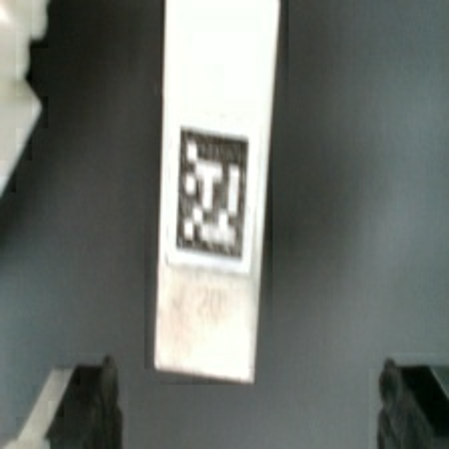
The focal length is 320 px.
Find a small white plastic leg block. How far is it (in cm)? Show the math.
Pixel: (221, 63)
Endpoints: (163, 184), (265, 191)
Size in the image = sqrt((265 - 163)^2 + (191 - 184)^2) = 102 px
True size: about 2.9 cm
Depth = focal length * true size / size in the image = 320 * 2.9 / 102 = 9.1 cm
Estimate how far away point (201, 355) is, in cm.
9.5
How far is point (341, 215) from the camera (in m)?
0.127
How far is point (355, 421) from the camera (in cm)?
13.7
